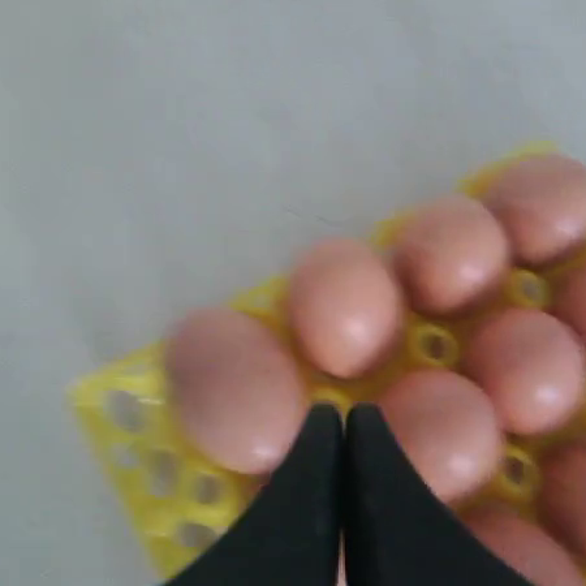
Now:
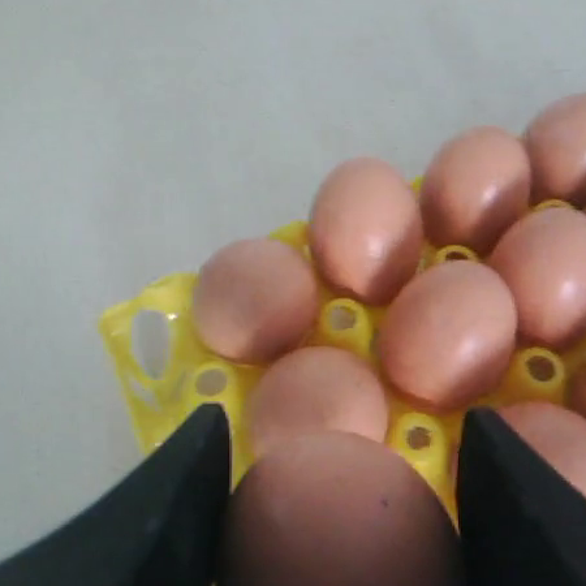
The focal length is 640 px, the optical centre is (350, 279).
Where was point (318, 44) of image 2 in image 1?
out of view
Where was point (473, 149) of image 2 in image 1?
[461, 232]
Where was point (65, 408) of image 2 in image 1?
[22, 456]
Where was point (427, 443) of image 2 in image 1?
hidden
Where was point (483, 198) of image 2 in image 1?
[465, 284]
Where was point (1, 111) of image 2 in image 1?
out of view
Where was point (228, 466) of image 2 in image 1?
on the gripper
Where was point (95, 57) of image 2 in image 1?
out of view
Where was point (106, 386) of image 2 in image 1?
[63, 429]
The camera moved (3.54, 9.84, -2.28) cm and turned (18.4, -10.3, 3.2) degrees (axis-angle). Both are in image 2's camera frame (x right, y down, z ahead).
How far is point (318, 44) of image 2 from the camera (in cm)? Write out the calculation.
In image 1: out of view, so can't triangulate
Estimated depth ≈ 38.0 cm
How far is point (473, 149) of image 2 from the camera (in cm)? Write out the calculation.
In image 1: (461, 232)
Lens distortion: small
With the camera's turn undone = (461, 232) rotated by (-18.4, 10.3, -3.2) degrees = (594, 434)
Disparity in y = 434 − 149 = 285 px
Pixels from centre = 434 − 279 = 155 px
Depth = (focal length × move down − pixels from centre × move ahead) ÷ disparity = (640 × 9.84 − 155 × (-2.28)) ÷ 285 = (6297.6 − (-353.4)) ÷ 285 = 6651 ÷ 285 = 23.3 cm
